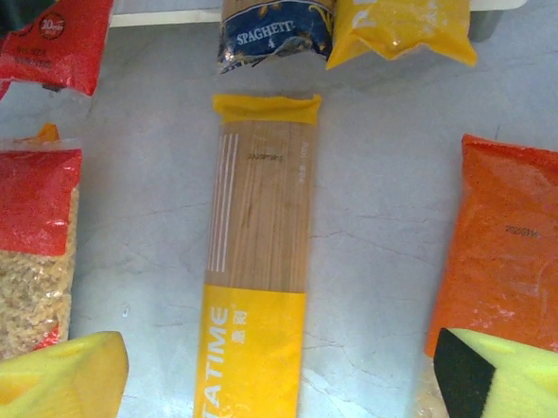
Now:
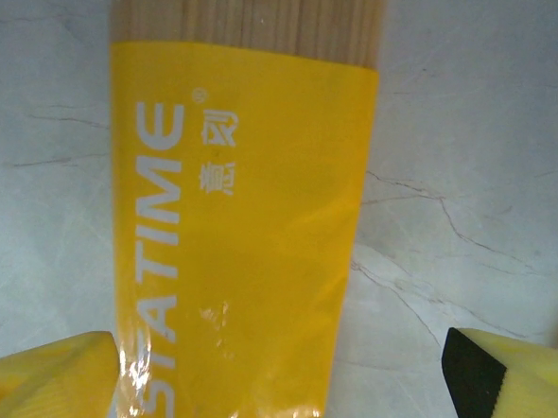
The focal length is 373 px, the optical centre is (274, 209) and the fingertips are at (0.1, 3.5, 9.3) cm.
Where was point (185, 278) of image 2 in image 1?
[224, 377]
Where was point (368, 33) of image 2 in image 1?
[297, 279]
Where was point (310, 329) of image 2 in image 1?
[279, 409]
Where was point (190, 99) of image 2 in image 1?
[230, 307]
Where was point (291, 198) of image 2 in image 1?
[267, 345]
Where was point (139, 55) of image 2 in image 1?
[213, 290]
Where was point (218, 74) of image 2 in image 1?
[240, 298]
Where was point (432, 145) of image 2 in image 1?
[335, 321]
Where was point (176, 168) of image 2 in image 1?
[224, 332]
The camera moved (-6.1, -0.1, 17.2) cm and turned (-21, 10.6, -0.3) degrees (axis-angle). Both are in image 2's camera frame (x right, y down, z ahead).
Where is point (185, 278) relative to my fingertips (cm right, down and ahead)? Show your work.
Same point in image 1: (224, 377)
Lens distortion: small
Without the rotation = (224, 377) rotated by (21, -10.6, 0.3) degrees = (158, 233)
Shift in y = 233 - 278 = -45 px
Pixels from centre = 233 - 209 = 24 px
Depth = (focal length * move down - pixels from centre * move ahead) / shift = (373 * (-0.1) - 24 * 17.2) / (-45) = (-37.3 - 412.8) / (-45) = -450.1 / (-45) = 10.0 cm
Right of the camera = (x - centre x) * depth / focal length = (185 - 274) * 10.0 / 373 = -2.4 cm
Down from the camera = (y - centre y) * depth / focal length = (278 - 209) * 10.0 / 373 = 1.8 cm
From the fingertips = (right, down, depth) - fingertips = (-2.4, 1.8, 10.0) - (0.1, 3.5, 9.3) = (-2.5, -1.7, 0.7) cm
Between the fingers? maybe
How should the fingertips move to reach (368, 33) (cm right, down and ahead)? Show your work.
Same point in image 1: (297, 279)
Lens distortion: small
Without the rotation = (297, 279) rotated by (21, -10.6, 0.3) degrees = (227, 140)
Shift in x = 227 - 368 = -141 px
Pixels from centre = 227 - 274 = -47 px
Depth = (focal length * move right - pixels from centre * move ahead) / shift = (373 * (-6.1) - (-47) * 17.2) / (-141) = (-2275.3 - (-808.4)) / (-141) = -1466.9 / (-141) = 10.4 cm
Right of the camera = (x - centre x) * depth / focal length = (368 - 274) * 10.4 / 373 = 2.6 cm
Down from the camera = (y - centre y) * depth / focal length = (33 - 209) * 10.4 / 373 = -4.9 cm
From the fingertips = (right, down, depth) - fingertips = (2.6, -4.9, 10.4) - (0.1, 3.5, 9.3) = (2.5, -8.4, 1.1) cm
Between the fingers? no
